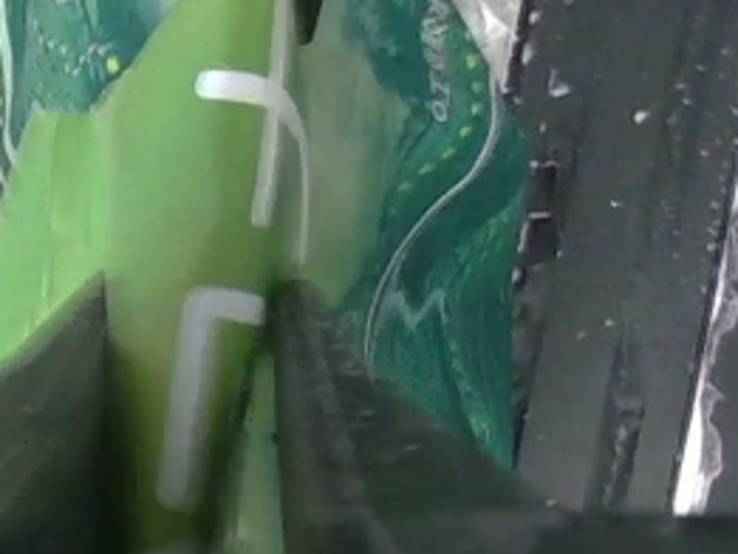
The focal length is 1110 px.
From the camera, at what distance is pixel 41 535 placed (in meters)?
0.09

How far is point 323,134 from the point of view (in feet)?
0.53

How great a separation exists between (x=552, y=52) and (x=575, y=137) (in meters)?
0.02

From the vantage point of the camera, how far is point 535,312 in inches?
12.04

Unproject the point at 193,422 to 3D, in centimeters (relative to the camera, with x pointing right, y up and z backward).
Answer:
(-1.8, -1.5, -11.6)

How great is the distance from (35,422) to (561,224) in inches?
8.97

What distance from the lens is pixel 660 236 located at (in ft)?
1.00

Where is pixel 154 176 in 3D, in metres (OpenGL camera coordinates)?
(-0.023, 0.011, -0.119)

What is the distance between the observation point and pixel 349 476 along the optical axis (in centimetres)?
8.5

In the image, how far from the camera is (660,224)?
0.30 m

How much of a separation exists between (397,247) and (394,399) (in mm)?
89

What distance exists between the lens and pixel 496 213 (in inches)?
8.52

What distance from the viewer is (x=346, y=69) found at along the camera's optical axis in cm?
16.7

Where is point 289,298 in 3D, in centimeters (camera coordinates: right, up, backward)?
(-1.0, -0.2, -13.2)

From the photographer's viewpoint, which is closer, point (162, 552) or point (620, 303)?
point (162, 552)

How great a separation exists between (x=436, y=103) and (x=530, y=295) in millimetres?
127

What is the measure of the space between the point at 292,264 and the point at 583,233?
0.615 feet

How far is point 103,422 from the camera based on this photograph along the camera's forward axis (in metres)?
0.12
